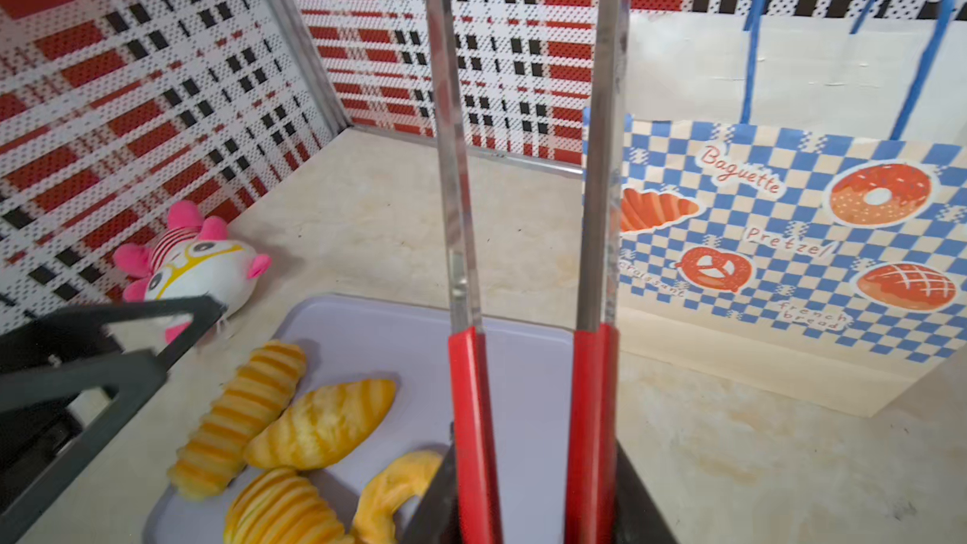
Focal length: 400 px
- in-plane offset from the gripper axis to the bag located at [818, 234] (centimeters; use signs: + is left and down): -18.8, 2.7
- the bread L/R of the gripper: left
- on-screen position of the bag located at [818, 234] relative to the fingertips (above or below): above
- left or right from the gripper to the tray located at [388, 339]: left
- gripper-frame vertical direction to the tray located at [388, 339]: down
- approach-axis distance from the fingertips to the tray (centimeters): 31.4
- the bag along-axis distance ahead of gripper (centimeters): 16.7
